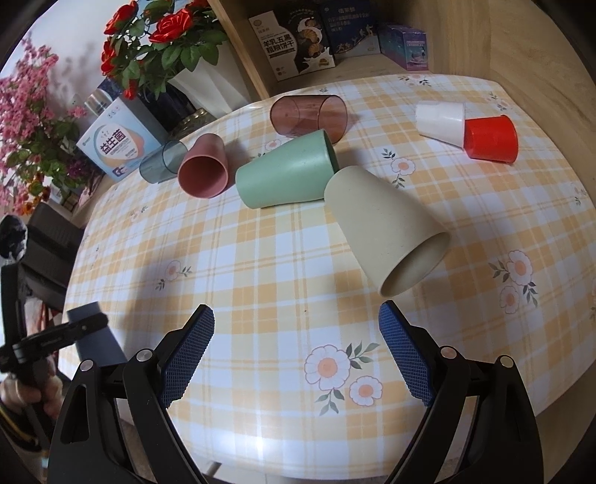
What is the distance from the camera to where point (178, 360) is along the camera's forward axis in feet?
0.24

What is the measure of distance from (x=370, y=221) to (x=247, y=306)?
0.14 meters

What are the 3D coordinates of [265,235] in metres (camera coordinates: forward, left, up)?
(0.243, 0.030, 0.013)

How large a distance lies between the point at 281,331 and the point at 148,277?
218 mm

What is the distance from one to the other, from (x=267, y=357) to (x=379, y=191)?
16.2cm

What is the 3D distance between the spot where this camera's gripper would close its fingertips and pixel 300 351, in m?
0.07

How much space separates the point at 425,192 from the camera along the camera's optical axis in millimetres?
205

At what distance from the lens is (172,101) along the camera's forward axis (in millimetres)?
527

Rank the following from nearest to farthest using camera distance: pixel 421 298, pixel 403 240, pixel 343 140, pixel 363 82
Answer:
pixel 403 240, pixel 421 298, pixel 343 140, pixel 363 82

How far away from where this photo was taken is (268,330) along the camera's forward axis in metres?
0.19

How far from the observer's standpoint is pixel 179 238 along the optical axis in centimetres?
29.0

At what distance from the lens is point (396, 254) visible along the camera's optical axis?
12.6 centimetres

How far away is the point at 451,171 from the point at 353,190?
0.14m

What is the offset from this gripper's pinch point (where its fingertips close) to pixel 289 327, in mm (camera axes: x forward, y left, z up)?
(60, 5, -32)

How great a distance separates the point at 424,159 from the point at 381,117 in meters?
0.11

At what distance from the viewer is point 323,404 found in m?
0.15

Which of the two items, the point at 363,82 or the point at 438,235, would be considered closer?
the point at 438,235

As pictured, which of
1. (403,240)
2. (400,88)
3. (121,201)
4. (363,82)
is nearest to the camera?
(403,240)

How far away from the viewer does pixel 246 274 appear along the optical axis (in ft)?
0.75

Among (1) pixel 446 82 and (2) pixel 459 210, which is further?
(1) pixel 446 82

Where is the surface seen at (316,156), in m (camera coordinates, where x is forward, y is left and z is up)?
(0.187, -0.020, 0.078)

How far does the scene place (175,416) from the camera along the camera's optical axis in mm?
175

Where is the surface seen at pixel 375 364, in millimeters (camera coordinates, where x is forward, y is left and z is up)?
(153, -63, -90)

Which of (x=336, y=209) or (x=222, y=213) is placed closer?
(x=336, y=209)

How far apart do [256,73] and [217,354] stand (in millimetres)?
441

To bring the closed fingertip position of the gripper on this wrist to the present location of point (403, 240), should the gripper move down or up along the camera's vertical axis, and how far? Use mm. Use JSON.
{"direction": "up", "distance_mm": 41}

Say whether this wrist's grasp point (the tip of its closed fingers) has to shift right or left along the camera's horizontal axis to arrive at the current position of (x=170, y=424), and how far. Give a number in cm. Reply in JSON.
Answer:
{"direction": "left", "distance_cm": 3.7}
